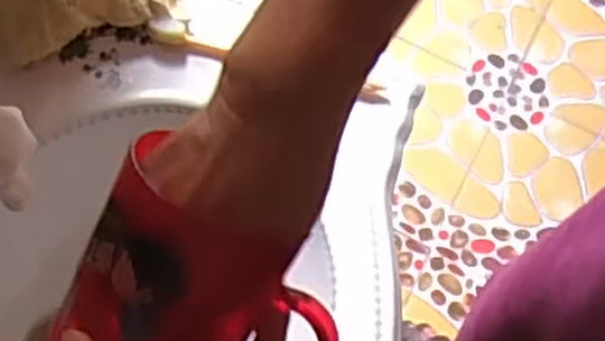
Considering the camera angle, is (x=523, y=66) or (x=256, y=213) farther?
(x=523, y=66)

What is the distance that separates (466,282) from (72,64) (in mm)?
824

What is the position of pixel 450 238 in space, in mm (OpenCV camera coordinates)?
(220, 101, 1325)

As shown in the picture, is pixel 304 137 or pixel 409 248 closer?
pixel 304 137

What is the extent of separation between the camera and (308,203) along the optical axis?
1.070 ft

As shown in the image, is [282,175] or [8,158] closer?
[282,175]

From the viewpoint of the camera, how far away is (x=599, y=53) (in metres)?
1.454

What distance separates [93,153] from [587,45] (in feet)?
3.406

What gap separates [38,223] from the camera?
63.3cm

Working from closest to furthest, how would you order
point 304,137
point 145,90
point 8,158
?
point 304,137 < point 8,158 < point 145,90

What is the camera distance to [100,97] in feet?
2.064

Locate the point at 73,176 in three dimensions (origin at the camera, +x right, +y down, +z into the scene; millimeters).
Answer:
(-172, 5, 635)

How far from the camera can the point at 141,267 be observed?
12.67 inches

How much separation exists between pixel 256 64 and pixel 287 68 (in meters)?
0.014

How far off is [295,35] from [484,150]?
109.2 centimetres

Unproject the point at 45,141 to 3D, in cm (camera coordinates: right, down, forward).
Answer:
(-18.8, -2.1, 61.5)

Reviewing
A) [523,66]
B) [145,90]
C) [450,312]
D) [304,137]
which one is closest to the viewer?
[304,137]

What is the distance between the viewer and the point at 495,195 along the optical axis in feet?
4.411

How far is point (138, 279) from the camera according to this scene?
0.322m

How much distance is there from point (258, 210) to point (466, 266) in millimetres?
1035

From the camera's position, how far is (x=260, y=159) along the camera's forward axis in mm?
314

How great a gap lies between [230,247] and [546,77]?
1196 mm

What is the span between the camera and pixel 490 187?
4.411ft
